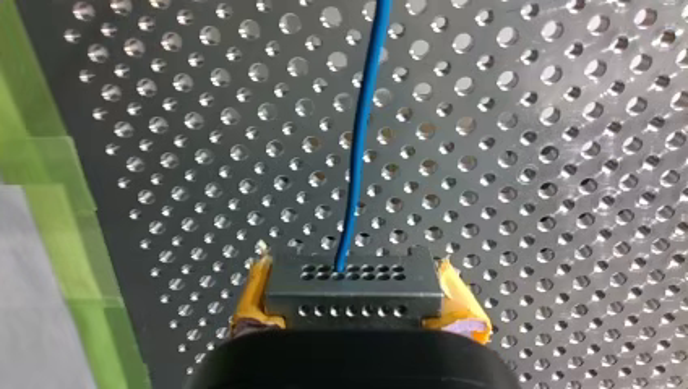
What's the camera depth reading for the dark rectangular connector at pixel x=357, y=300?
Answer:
It's about 0.11 m away.
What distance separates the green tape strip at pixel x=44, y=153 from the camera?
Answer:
Somewhere near 0.27 m.
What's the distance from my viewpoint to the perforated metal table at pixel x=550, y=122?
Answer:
The depth is 0.24 m.
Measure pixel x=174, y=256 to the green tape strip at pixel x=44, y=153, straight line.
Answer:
My estimate is 0.09 m.
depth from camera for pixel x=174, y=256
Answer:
The camera is 0.30 m from pixel x=174, y=256.
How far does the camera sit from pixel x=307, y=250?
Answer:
Around 0.29 m.
